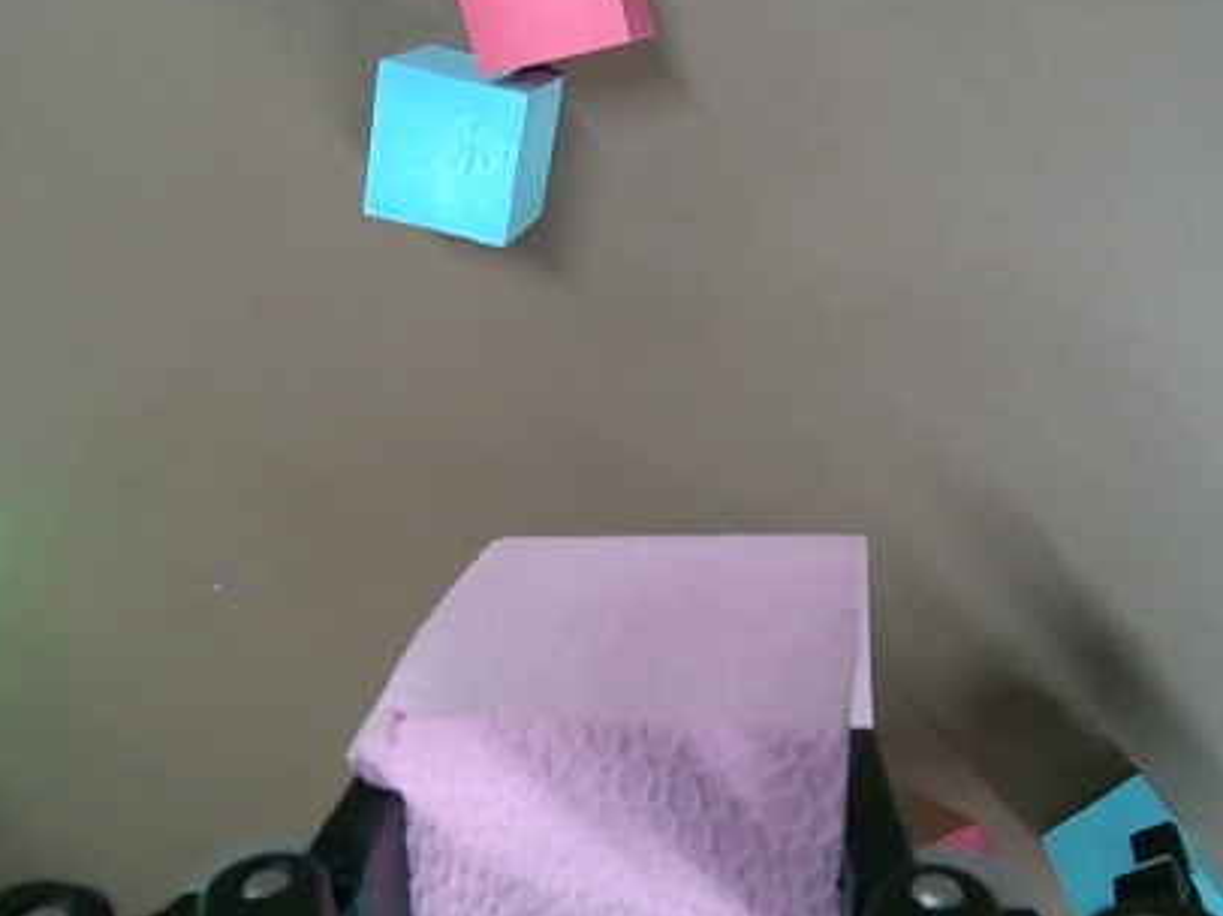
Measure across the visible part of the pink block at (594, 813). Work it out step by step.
Actual size ≈ 5.0 cm
Opposite edges: (411, 813), (841, 813)
Apparent size = 841 - 411 = 430 px
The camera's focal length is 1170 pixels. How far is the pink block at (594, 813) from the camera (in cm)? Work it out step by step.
Depth = focal length * actual size / apparent size = 1170 * 5.0 / 430 = 13.6 cm
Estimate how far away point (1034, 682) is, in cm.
56.6
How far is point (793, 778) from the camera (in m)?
0.130
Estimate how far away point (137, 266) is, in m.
0.546
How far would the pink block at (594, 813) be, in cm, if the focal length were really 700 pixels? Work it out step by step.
Depth = focal length * actual size / apparent size = 700 * 5.0 / 430 = 8.1 cm
